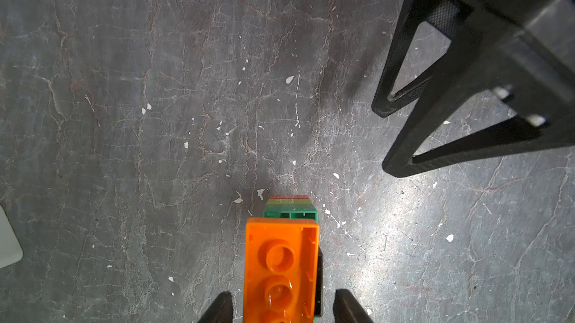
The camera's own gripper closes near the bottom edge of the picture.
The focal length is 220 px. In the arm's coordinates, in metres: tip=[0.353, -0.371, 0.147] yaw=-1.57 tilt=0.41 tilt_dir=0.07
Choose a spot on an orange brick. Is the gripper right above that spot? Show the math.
Orange brick: pixel (278, 293)
Going straight down, the gripper lands at: (284, 306)
Offset right in the image ≈ -0.002 m
Offset up in the image ≈ 0.008 m
Image right, in the arm's axes = (cos(yaw), sin(yaw)) = (cos(-1.57), sin(-1.57)) = (0.001, -1.000)
Image up, in the arm's axes = (-sin(yaw), cos(yaw)) = (1.000, 0.001)
Move = offset right × image right + offset up × image up = -0.002 × (0.001, -1.000) + 0.008 × (1.000, 0.001) = (0.008, 0.002) m
New position = tip + move = (0.353, -0.371) + (0.008, 0.002) = (0.361, -0.369) m
Length of the move = √(0.008² + 0.002²) = 0.008 m
Lined up (within 0.02 m)? 0.008 < 0.02, so yes
